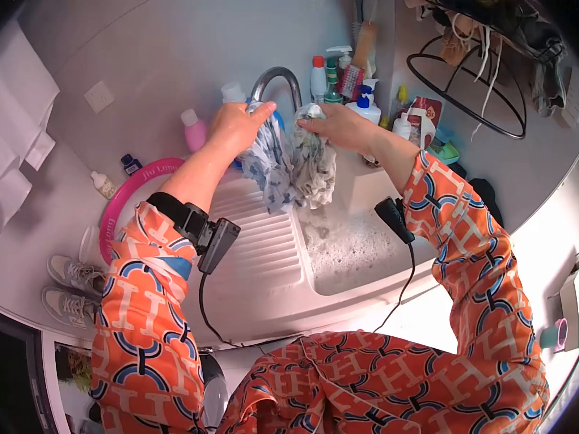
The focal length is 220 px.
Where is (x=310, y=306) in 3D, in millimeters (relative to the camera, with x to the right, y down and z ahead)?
(46, 185, 436)

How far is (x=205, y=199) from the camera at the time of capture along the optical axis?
0.740 feet

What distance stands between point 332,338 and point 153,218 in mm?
313

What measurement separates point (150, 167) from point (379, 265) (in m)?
0.76

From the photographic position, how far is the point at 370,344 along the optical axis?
262 millimetres

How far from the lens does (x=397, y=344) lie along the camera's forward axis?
0.722 ft

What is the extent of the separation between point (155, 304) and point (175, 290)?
0.03 metres

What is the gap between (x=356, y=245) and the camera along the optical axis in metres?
0.61

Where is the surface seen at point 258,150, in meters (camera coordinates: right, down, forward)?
(-0.047, -0.101, 0.327)

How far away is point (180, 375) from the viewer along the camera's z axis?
0.14m

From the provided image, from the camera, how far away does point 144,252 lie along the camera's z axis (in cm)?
16.4

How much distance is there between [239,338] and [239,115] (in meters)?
0.42

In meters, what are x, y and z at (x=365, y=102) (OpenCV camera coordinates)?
(0.184, -0.276, 0.464)

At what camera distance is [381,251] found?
0.59 m

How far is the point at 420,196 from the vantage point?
0.746 ft

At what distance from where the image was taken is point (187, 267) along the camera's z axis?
21.1 cm

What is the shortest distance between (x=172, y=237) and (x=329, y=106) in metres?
0.26
